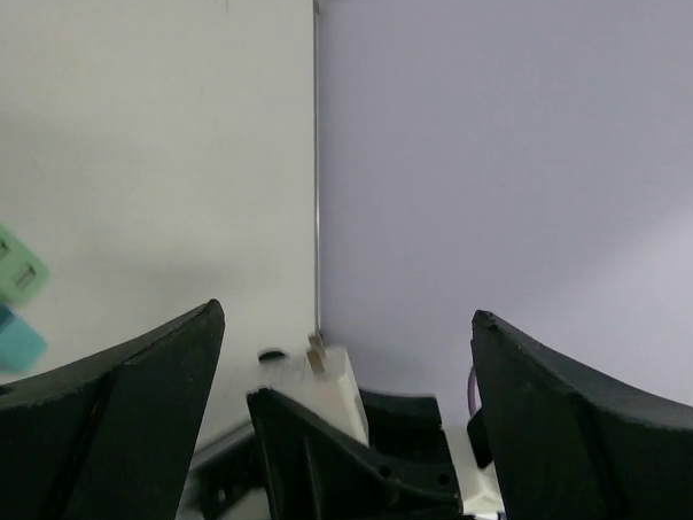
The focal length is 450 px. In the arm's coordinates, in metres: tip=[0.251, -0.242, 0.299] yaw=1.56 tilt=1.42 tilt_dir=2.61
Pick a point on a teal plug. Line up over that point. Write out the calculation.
Teal plug: at (21, 346)
Going straight down, the gripper lands: left of the image
Error right in the image ≈ 0.059 m
Error up in the image ≈ -0.016 m
Image right, in the arm's axes = (cos(yaw), sin(yaw)) = (cos(1.56), sin(1.56)) = (0.011, 1.000)
Image up, in the arm's axes = (-sin(yaw), cos(yaw)) = (-1.000, 0.011)
Move = error right * image right + error up * image up = 0.059 * (0.011, 1.000) + (-0.016) * (-1.000, 0.011) = (0.017, 0.059) m
Goal = tip + move = (0.251, -0.242) + (0.017, 0.059) = (0.268, -0.183) m
Length of the move = sqrt(0.017^2 + 0.059^2) = 0.061 m
Lined up to begin with (within 0.02 m)? 0.061 >= 0.02, so no
